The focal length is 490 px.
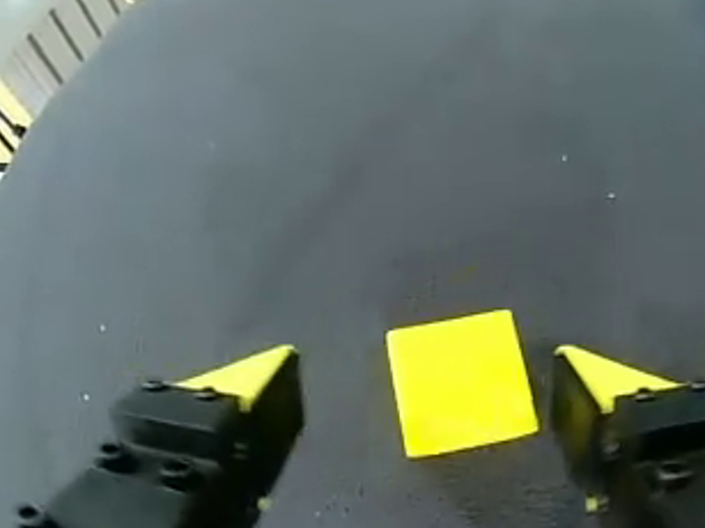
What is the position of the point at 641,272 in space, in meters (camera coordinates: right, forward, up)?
(0.089, 0.133, -0.005)

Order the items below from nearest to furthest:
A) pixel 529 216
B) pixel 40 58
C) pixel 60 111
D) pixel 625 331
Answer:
pixel 625 331
pixel 529 216
pixel 60 111
pixel 40 58

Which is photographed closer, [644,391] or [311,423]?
[644,391]

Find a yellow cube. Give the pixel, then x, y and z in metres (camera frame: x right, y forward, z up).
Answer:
[458,382], at (0.022, 0.102, -0.026)

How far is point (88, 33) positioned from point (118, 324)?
49.7 centimetres

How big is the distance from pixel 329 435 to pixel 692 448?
95 millimetres

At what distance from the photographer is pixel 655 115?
15.4 cm

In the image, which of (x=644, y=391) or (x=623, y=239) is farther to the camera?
(x=623, y=239)

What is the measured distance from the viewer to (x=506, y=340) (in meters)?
0.104

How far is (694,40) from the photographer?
166 mm

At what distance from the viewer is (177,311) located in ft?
0.512

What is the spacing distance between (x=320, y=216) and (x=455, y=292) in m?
0.051

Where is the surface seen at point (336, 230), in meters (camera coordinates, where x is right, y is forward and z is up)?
(-0.005, 0.158, 0.011)

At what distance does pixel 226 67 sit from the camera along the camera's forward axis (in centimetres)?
20.1

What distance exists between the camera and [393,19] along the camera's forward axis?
7.73 inches

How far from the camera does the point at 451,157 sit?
16.2 cm

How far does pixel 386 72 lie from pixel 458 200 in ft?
0.217

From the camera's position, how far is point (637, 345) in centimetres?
12.5
